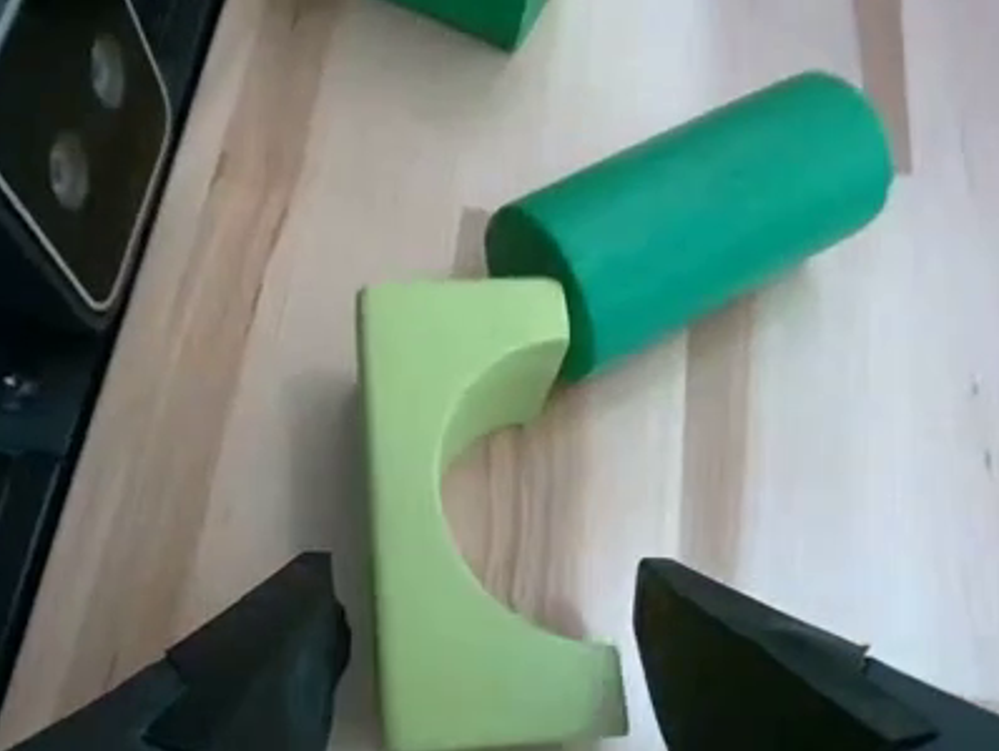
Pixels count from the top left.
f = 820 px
Q1. Which direction on screen, down or up, brings the green cylinder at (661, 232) to the light-green block at (493, 681)?
A1. Down

Q2. Horizontal direction for moving the light-green block at (493, 681) to the green cylinder? (left/right)
A2. Right

Q3. Can you confirm whether the green cylinder is narrower than 1 centimeter?
A3. Nope

